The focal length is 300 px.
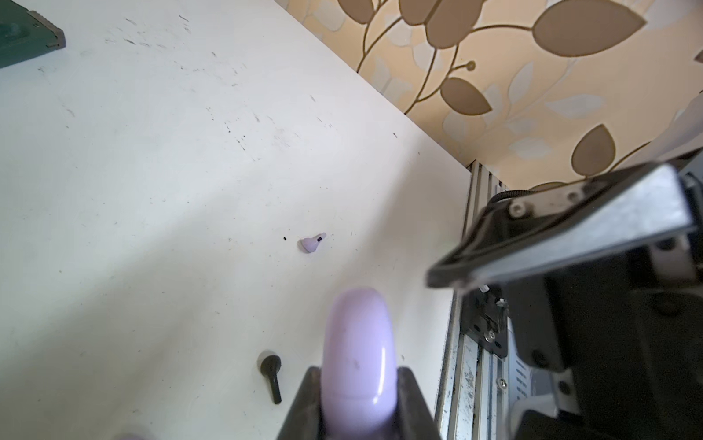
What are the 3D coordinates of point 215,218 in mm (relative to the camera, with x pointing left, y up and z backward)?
(128, 2, -284)

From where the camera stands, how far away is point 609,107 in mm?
510

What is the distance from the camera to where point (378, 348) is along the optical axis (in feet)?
0.253

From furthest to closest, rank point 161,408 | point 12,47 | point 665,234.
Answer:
point 12,47, point 161,408, point 665,234

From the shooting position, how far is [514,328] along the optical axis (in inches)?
5.42

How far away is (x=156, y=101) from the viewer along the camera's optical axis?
320 mm

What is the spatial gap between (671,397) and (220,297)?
0.265 metres

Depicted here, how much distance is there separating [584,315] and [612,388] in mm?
27

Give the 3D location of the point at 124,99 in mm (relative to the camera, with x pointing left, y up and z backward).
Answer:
(228, 114, -302)

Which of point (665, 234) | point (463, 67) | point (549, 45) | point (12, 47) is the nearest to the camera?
point (665, 234)

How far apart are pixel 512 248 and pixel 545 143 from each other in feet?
2.076

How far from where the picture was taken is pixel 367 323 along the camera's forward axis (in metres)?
0.081

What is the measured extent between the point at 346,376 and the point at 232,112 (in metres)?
0.361

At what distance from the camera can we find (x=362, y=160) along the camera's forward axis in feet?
1.454

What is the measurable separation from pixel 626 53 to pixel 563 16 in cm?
11.6

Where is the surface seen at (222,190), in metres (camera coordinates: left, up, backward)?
(0.131, 0.029, -0.303)

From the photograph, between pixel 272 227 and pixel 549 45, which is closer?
pixel 272 227

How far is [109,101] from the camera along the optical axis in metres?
0.293

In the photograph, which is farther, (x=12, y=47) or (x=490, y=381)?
(x=490, y=381)

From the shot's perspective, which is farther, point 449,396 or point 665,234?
point 449,396

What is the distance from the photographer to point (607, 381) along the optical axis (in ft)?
0.377

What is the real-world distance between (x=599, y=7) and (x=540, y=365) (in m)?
0.579

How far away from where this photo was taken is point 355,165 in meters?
0.428
